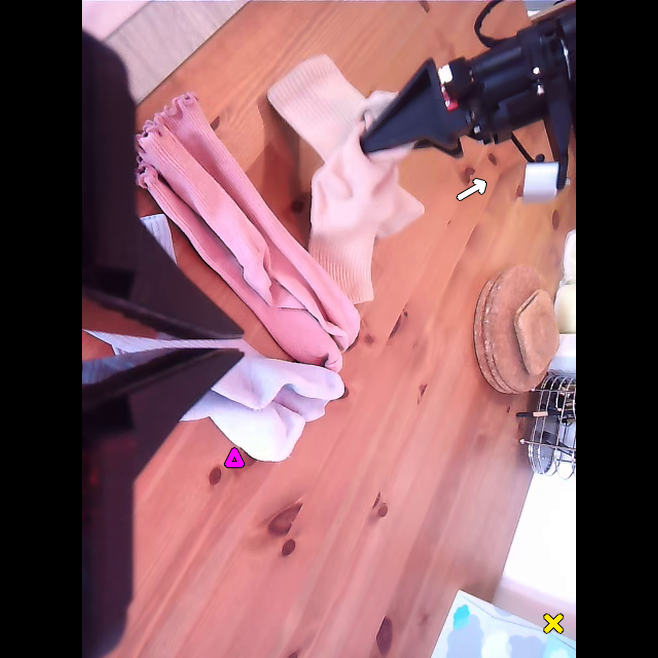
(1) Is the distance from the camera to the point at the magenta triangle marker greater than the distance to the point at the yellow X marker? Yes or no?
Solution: no
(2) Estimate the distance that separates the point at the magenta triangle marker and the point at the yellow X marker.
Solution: 52.3 cm
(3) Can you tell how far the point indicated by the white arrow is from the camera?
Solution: 64.9 cm
